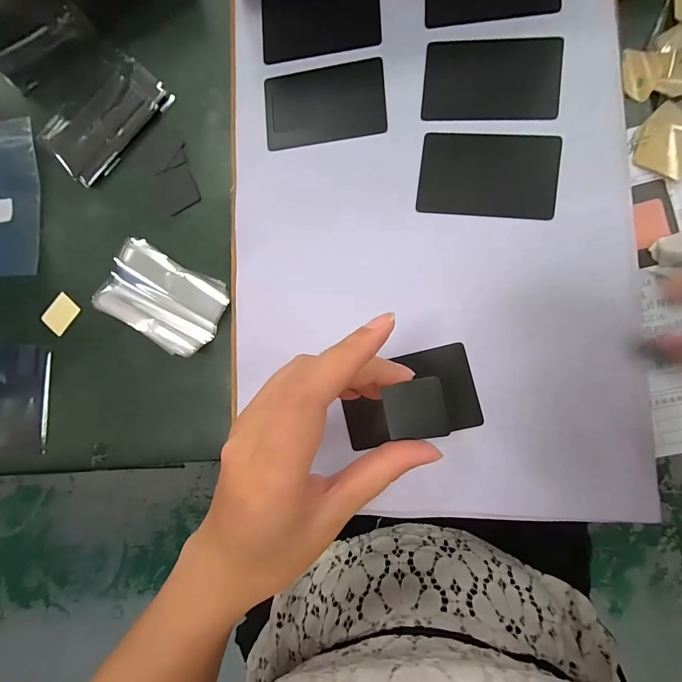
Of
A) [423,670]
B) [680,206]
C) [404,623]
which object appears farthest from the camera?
[404,623]

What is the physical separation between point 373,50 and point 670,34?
0.631 feet

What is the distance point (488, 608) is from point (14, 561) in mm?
1525

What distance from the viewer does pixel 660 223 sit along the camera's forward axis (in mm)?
223

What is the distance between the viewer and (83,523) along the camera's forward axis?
111.2cm

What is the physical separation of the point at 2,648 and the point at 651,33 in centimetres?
190.0

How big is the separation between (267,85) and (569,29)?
7.91 inches

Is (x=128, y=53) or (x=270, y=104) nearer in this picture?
(x=270, y=104)

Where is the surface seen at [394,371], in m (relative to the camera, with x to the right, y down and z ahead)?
(0.026, 0.015, 0.167)

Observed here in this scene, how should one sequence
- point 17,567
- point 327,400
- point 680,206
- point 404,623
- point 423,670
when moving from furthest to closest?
point 17,567 > point 404,623 > point 680,206 > point 423,670 > point 327,400

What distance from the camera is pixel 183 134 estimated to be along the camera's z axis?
278 mm

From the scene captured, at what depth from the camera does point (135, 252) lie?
0.27 m

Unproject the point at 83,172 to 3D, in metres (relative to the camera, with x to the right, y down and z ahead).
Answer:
(-0.212, -0.139, 0.283)

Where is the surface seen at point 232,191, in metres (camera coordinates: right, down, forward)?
(-0.079, -0.109, 0.251)

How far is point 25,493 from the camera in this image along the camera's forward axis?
1123 mm

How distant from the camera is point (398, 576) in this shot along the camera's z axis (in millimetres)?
299

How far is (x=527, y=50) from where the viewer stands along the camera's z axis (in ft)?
0.73

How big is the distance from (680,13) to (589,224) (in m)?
0.16

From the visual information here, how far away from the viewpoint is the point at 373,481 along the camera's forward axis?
0.16m

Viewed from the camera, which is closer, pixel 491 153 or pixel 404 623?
pixel 491 153

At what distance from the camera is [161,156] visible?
0.913 ft

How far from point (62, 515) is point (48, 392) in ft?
3.82
